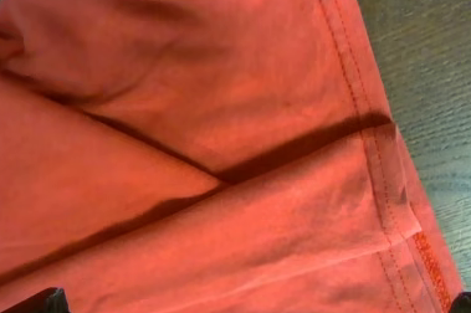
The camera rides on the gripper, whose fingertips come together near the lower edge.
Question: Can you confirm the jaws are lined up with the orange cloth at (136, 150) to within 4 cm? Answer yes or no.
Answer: No

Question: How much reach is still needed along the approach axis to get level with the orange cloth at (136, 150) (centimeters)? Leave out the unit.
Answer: 11.7

